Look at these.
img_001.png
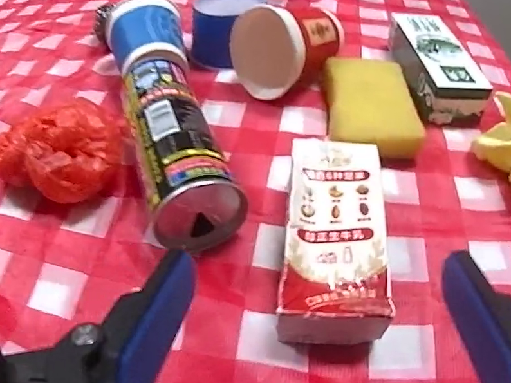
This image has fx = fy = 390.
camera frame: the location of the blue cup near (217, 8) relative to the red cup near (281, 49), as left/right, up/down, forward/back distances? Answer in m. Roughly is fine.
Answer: Left 0.06 metres, up 0.05 metres, forward 0.04 metres
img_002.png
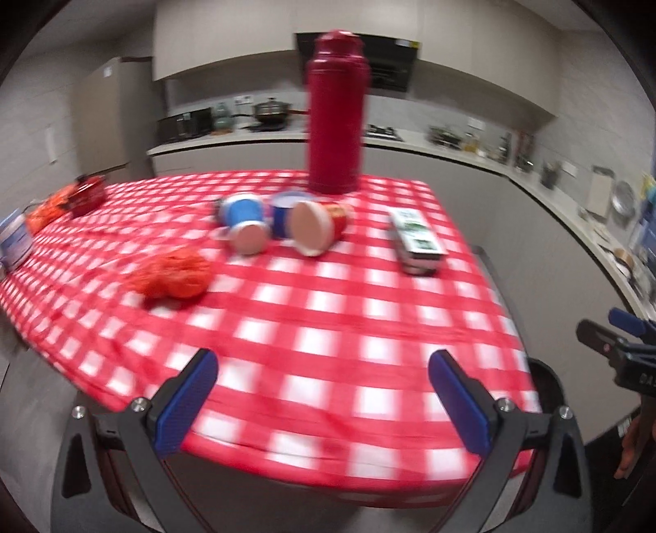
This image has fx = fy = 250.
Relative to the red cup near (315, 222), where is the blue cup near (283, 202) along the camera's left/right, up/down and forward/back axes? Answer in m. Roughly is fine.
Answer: Left 0.05 metres, up 0.04 metres, forward 0.05 metres
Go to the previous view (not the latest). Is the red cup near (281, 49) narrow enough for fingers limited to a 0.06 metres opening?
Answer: No
